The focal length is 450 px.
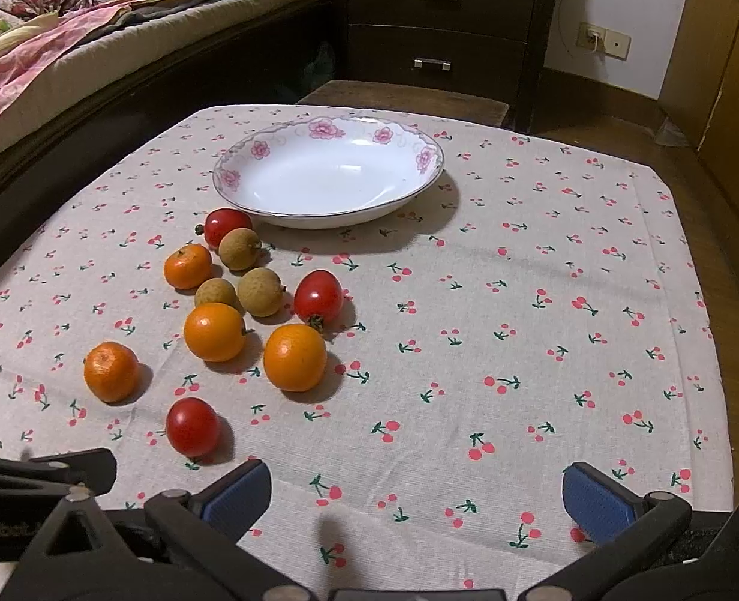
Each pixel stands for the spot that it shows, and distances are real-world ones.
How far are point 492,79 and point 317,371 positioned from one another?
1077 millimetres

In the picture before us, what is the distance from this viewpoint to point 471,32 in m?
0.964

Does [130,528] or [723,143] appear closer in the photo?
[130,528]

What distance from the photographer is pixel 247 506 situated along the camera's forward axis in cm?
10.8

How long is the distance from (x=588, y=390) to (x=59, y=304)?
37.1 centimetres

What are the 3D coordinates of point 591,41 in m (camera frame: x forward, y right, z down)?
(1.178, 0.696, -0.900)

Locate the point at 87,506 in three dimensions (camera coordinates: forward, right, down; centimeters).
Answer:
(6.9, -5.7, 3.8)

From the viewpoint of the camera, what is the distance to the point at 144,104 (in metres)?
0.520

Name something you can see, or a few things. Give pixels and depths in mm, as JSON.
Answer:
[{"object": "dark drawer chest", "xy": [449, 21], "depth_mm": 959}]

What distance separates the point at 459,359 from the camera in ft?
0.800

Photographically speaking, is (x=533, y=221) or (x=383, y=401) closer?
(x=383, y=401)

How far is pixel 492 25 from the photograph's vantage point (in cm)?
93.4

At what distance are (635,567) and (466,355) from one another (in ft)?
0.632

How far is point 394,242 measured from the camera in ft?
1.037

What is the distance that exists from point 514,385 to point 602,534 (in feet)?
0.455

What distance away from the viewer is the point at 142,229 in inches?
13.61

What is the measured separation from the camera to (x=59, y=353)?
25.3cm

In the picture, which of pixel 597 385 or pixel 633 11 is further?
pixel 633 11
